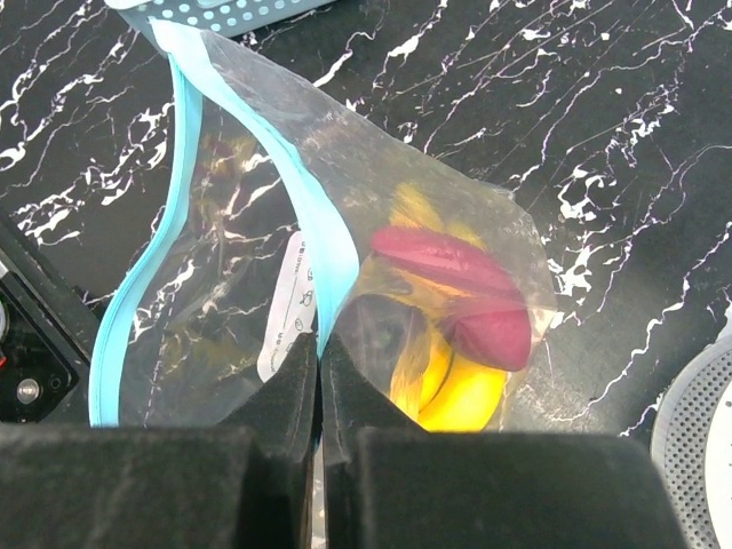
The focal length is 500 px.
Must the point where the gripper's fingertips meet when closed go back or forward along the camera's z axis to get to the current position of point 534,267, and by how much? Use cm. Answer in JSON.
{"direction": "forward", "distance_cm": 22.1}

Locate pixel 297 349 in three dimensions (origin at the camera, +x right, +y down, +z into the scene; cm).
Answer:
(-1.8, 1.9, 12.8)

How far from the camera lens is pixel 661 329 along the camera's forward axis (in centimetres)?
35.3

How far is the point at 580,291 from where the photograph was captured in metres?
0.364

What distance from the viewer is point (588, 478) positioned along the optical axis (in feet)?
0.110

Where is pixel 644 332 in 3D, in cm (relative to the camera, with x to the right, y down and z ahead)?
(19.0, 4.0, 35.4)

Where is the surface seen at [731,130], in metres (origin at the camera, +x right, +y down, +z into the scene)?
(0.263, -0.104, 0.379)

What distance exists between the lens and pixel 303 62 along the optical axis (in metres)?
0.430

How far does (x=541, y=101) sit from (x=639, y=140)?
77 millimetres

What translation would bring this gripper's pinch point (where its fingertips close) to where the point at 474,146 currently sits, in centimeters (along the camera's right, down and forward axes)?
(9.8, -12.0, 24.8)

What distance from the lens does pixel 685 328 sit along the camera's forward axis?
0.352 meters

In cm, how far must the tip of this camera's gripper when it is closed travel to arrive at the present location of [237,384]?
24.6

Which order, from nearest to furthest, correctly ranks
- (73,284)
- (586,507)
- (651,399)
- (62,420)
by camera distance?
(586,507), (651,399), (62,420), (73,284)

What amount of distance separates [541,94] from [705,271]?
0.572 feet

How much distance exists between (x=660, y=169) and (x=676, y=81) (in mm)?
73

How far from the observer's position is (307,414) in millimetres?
87

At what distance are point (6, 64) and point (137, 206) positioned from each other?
0.752 feet

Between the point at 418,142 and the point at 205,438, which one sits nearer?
the point at 205,438

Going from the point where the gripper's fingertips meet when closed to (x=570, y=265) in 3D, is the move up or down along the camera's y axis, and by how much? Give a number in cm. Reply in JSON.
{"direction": "up", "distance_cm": 2.7}

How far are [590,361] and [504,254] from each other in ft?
0.307

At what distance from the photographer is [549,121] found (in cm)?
39.5

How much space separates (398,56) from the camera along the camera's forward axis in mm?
421

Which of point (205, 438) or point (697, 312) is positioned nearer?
point (205, 438)

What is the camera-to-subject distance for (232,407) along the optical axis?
0.367 meters

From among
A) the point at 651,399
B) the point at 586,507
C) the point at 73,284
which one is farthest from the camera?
the point at 73,284

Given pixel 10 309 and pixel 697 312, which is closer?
pixel 697 312

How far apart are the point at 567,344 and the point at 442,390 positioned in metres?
0.112
